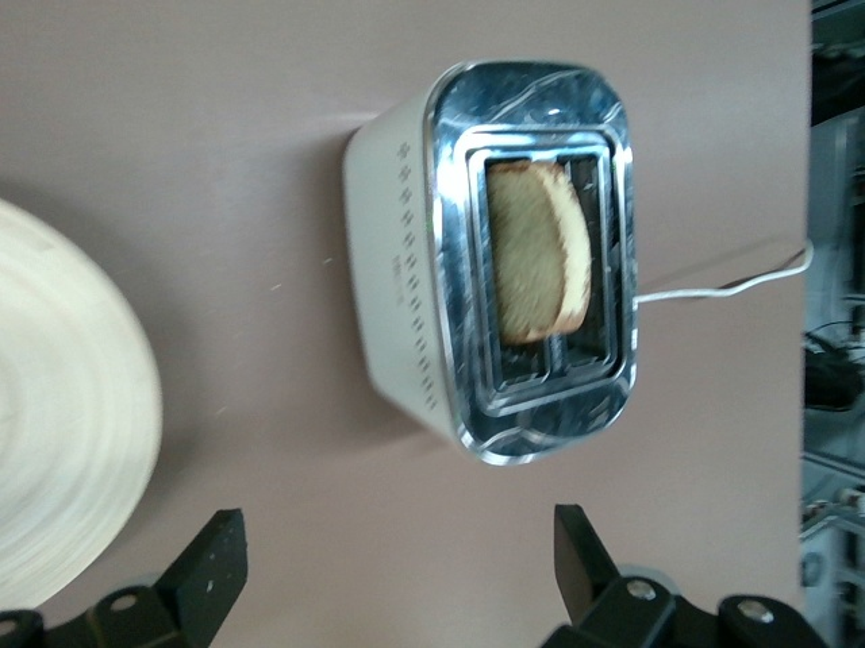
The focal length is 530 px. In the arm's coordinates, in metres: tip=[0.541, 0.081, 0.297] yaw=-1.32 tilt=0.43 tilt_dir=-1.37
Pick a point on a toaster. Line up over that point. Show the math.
Toaster: at (518, 404)
Spot straight below the gripper: (270, 355)
Offset right in the image ≈ 0.126 m
Offset up in the image ≈ -0.013 m
Image right, in the arm's axes = (cos(yaw), sin(yaw)) = (cos(-1.32), sin(-1.32)) = (0.248, -0.969)
Image up, in the arm's axes = (-sin(yaw), cos(yaw)) = (0.969, 0.248)
Move = offset right × image right + offset up × image up = 0.126 × (0.248, -0.969) + (-0.013) × (0.969, 0.248) = (0.019, -0.125) m
Goal = tip + move = (0.541, 0.081) + (0.019, -0.125) = (0.560, -0.044) m
Distance to move = √(0.019² + (-0.125)²) = 0.126 m
Lined up before the move (within 0.02 m)? 0.126 ≥ 0.02, so no
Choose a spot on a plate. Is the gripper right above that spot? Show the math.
Plate: at (79, 378)
Spot straight below the gripper: (270, 355)
Offset right in the image ≈ -0.127 m
Offset up in the image ≈ 0.004 m
Image right, in the arm's axes = (cos(yaw), sin(yaw)) = (cos(-1.32), sin(-1.32)) = (0.248, -0.969)
Image up, in the arm's axes = (-sin(yaw), cos(yaw)) = (0.969, 0.248)
Move = offset right × image right + offset up × image up = -0.127 × (0.248, -0.969) + 0.004 × (0.969, 0.248) = (-0.028, 0.124) m
Goal = tip + move = (0.541, 0.081) + (-0.028, 0.124) = (0.513, 0.205) m
Distance to move = √((-0.028)² + 0.124²) = 0.127 m
Lined up (within 0.02 m)? 0.127 ≥ 0.02, so no
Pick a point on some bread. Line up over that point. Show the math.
Bread: at (542, 250)
Spot straight below the gripper: (270, 355)
Offset right in the image ≈ 0.124 m
Offset up in the image ≈ 0.082 m
Image right, in the arm's axes = (cos(yaw), sin(yaw)) = (cos(-1.32), sin(-1.32)) = (0.248, -0.969)
Image up, in the arm's axes = (-sin(yaw), cos(yaw)) = (0.969, 0.248)
Move = offset right × image right + offset up × image up = 0.124 × (0.248, -0.969) + 0.082 × (0.969, 0.248) = (0.110, -0.100) m
Goal = tip + move = (0.541, 0.081) + (0.110, -0.100) = (0.651, -0.019) m
Distance to move = √(0.110² + (-0.100)²) = 0.149 m
Lined up before the move (within 0.02 m)? 0.149 ≥ 0.02, so no
